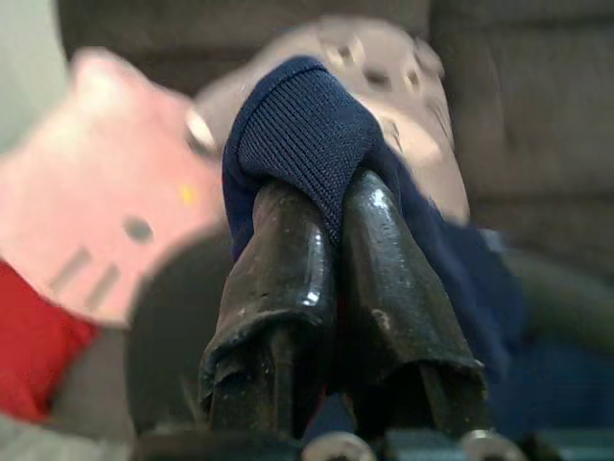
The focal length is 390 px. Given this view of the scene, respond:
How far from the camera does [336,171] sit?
0.235 feet

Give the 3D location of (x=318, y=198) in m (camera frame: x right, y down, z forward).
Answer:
(0.002, -0.005, 0.069)

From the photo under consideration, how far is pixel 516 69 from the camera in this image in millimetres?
742

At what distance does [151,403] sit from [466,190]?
2.235ft

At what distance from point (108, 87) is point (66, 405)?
525mm

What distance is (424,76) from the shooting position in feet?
2.174

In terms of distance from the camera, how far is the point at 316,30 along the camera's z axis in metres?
0.665

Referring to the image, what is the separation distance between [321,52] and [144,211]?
38.3cm

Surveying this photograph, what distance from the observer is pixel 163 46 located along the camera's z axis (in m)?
0.865

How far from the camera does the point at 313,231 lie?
0.205 ft

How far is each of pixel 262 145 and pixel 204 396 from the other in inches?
1.87

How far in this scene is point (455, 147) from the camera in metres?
0.765

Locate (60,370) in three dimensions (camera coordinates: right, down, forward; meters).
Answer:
(-0.380, 0.225, 0.599)

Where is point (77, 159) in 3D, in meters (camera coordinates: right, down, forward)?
(-0.341, -0.096, 0.577)

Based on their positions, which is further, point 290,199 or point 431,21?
point 431,21

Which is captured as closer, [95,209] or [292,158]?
[292,158]

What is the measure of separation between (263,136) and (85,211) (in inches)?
22.82

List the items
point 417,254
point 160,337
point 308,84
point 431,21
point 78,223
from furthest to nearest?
point 431,21 > point 78,223 > point 160,337 > point 308,84 > point 417,254

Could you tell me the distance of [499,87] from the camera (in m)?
0.744

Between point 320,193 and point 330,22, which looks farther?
point 330,22

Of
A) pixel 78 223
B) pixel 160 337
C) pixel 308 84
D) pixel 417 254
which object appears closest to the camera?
pixel 417 254

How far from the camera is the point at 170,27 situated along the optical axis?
840 millimetres

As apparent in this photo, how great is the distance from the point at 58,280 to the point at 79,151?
193mm
